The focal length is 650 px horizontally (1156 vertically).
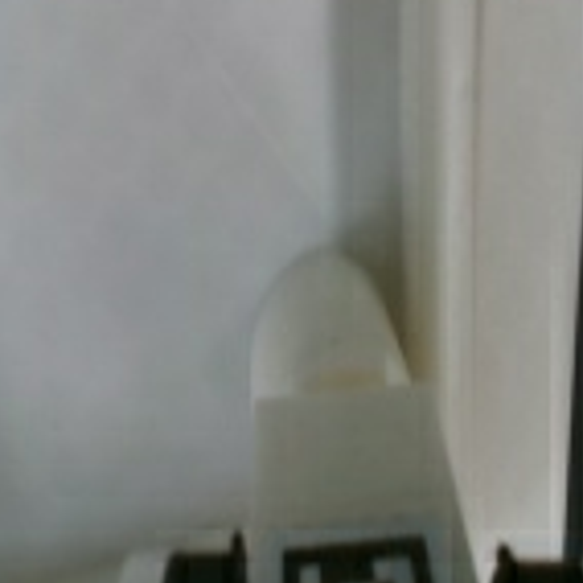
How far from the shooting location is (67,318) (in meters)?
0.14

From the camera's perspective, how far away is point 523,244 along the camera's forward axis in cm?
11.9

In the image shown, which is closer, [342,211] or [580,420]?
[342,211]

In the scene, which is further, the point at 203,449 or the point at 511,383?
the point at 203,449

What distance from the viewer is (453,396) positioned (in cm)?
12.6

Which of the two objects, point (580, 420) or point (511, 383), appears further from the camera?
point (580, 420)

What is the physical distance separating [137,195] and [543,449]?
0.09 meters

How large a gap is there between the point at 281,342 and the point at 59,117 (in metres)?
0.05

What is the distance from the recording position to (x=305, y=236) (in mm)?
143

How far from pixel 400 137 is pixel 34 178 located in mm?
76

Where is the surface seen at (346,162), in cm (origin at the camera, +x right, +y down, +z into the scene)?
(1.2, -1.6, 14.0)

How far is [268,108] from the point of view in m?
0.14

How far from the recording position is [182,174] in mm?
137

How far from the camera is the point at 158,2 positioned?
0.424ft

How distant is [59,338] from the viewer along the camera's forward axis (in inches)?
5.60

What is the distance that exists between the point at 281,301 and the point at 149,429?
1.37 inches

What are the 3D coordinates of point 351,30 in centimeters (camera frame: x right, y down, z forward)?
(1.2, -3.1, 13.4)

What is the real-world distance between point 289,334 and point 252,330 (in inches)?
0.64

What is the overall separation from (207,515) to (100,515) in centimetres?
2.4

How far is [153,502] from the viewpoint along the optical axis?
0.15 metres

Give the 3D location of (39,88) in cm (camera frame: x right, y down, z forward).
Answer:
(-5.0, -2.3, 13.0)
